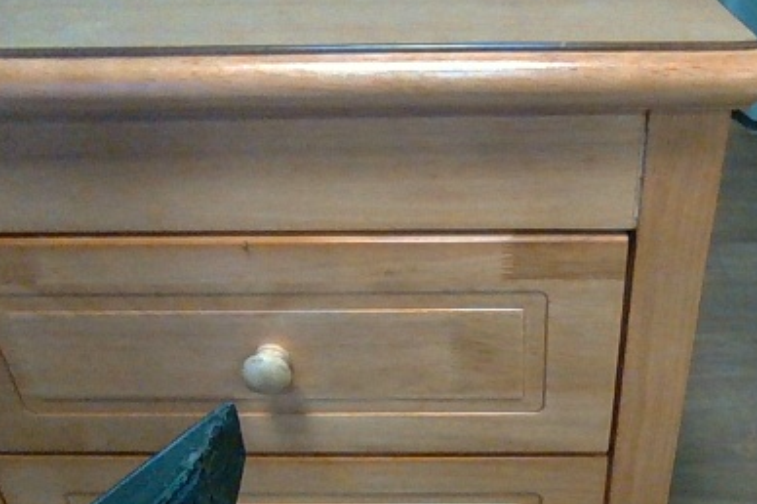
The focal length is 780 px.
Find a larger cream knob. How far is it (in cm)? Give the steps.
Location: (268, 368)
Edge pixels: (242, 369), (291, 369)
Size in the image = 291 - 242 = 49 px
Real size: about 2.4 cm
Distance = focal length * real size / size in the image = 780 * 2.4 / 49 = 38.2 cm
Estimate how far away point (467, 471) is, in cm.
46.2
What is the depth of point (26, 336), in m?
0.409
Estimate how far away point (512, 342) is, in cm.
40.9
